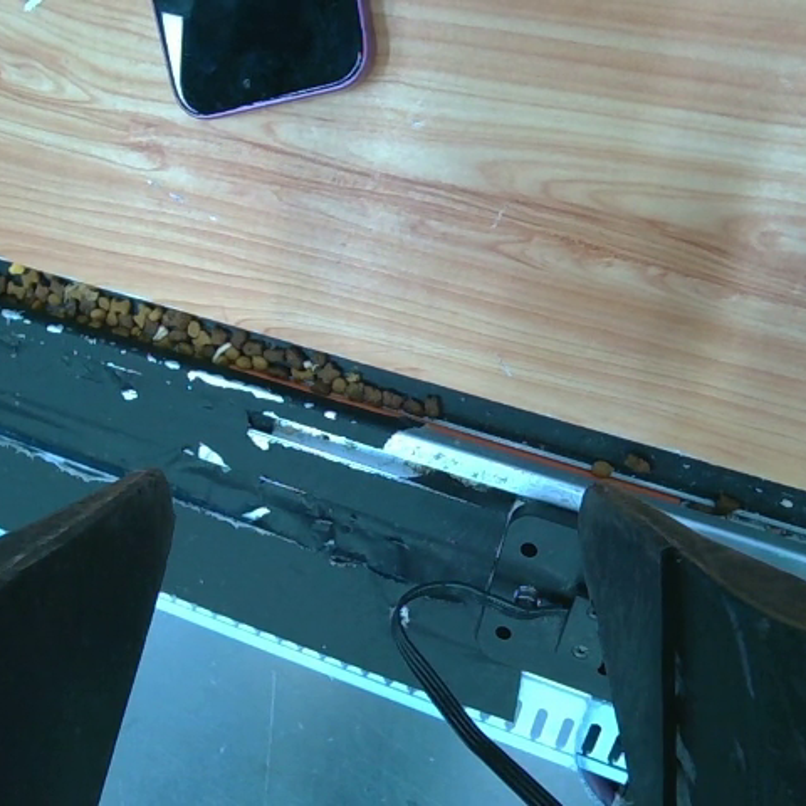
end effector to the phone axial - 15 cm
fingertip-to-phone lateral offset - left: 4 cm
